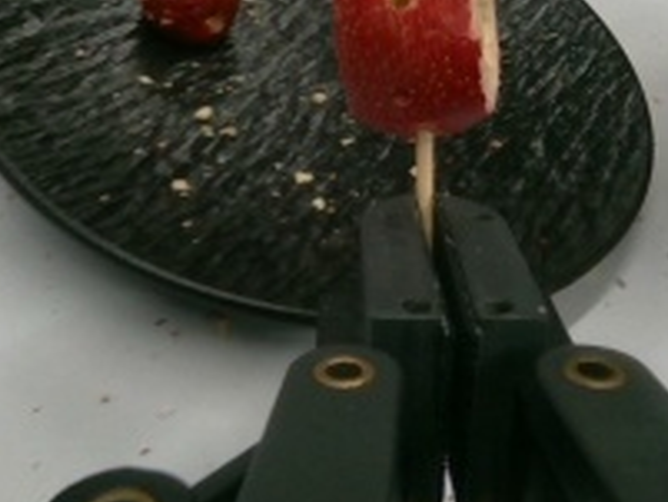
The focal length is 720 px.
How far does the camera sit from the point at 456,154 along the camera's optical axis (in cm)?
21.4

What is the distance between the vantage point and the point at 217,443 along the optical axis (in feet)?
0.519

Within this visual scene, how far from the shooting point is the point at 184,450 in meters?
0.156

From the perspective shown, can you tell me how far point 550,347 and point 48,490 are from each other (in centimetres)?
11.1

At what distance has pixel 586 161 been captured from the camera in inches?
8.39

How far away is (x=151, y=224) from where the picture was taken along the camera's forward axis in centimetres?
16.6

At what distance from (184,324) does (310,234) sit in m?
0.037

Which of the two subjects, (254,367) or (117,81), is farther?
(117,81)

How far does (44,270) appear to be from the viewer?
17.5 centimetres

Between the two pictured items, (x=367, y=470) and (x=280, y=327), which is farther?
(x=280, y=327)

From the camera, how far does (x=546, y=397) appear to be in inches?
2.70

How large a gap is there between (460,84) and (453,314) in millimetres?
28

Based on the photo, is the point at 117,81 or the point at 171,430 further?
the point at 117,81

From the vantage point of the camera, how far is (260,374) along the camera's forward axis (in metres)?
0.170

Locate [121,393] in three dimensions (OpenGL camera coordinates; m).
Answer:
(-0.046, -0.031, -0.160)

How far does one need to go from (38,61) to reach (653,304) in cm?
18.5

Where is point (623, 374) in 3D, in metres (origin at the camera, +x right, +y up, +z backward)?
(0.028, -0.012, -0.071)
